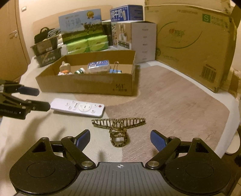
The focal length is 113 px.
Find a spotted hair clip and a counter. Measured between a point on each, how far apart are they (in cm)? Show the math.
Spotted hair clip: at (119, 128), depth ≈ 20.7 cm
Counter: at (173, 105), depth ≈ 25.4 cm
Gap across the image ≈ 13.8 cm
Depth gap = 25.4 - 20.7 = 4.7 cm
Total distance = sqrt(gap across the image^2 + depth gap^2) = sqrt(13.8^2 + 4.7^2) = 14.6 cm
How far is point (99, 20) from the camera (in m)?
0.561
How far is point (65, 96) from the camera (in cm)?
30.9
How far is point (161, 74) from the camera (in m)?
0.374
